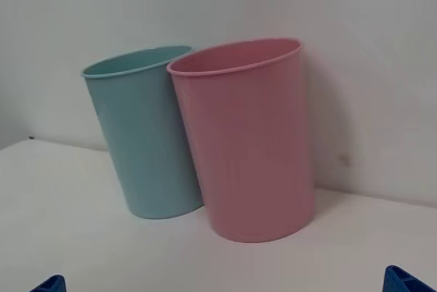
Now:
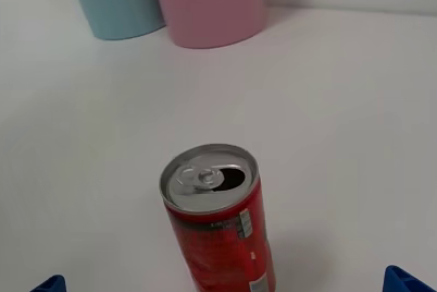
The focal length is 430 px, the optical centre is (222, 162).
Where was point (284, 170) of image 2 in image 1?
out of view
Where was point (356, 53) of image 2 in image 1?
[420, 268]
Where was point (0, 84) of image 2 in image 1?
[28, 267]
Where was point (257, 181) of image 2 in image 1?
out of view
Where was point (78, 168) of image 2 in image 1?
out of view
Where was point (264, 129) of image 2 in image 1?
out of view
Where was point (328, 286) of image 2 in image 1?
out of view
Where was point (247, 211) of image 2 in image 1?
out of view
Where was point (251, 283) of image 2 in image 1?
out of view
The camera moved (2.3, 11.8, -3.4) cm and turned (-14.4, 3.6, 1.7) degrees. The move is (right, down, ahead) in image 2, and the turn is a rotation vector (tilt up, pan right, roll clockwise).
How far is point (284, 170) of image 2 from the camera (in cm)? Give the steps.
Match in image 1: out of view, so can't triangulate
Depth by eye: about 36.9 cm
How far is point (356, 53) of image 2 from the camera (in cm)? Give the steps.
Match in image 1: (420, 268)
Lens distortion: small
With the camera's turn undone = (420, 268) rotated by (14.4, -3.6, -1.7) degrees = (385, 151)
Parallax in y = 151 - 53 = 98 px
Pixels from centre = 151 - 162 = -11 px
Depth = (focal length * move down - pixels from centre * move ahead) / parallax = (430 * 11.8 - (-11) * (-3.4)) / 98 = (5074 - 37.4) / 98 = 5036.6 / 98 = 51.4 cm
